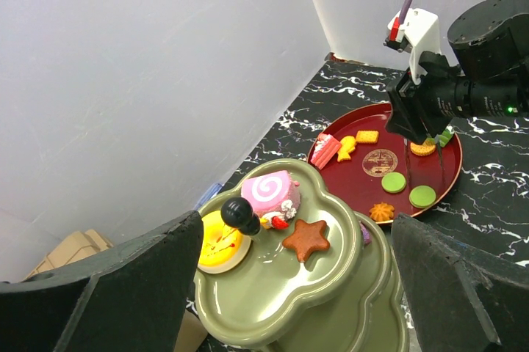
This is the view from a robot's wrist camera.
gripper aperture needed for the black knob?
A grasp on the black knob requires a jaw opening of about 2.5 cm.
